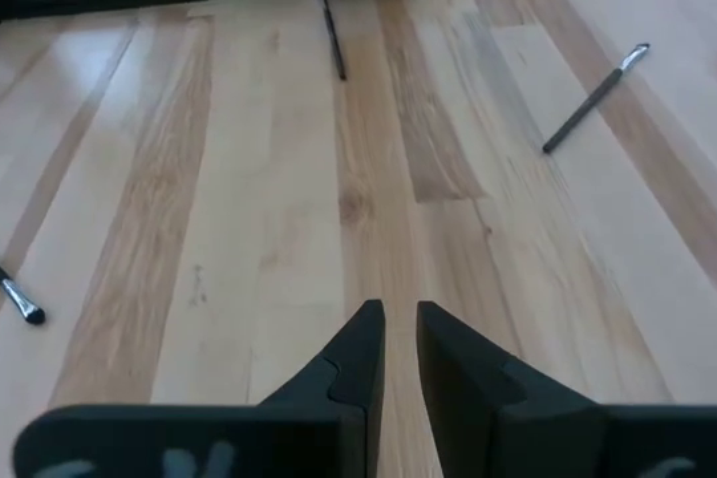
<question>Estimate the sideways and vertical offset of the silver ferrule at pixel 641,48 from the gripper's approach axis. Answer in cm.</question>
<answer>It's 20.0 cm right and 7.8 cm up.</answer>
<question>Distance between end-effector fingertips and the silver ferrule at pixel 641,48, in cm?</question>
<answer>I estimate 33.2 cm.</answer>
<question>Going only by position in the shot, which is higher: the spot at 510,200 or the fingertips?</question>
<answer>In the shot, the spot at 510,200 appears higher than the fingertips.</answer>
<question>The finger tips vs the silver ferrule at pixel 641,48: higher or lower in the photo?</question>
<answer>The finger tips are lower in the photo.</answer>
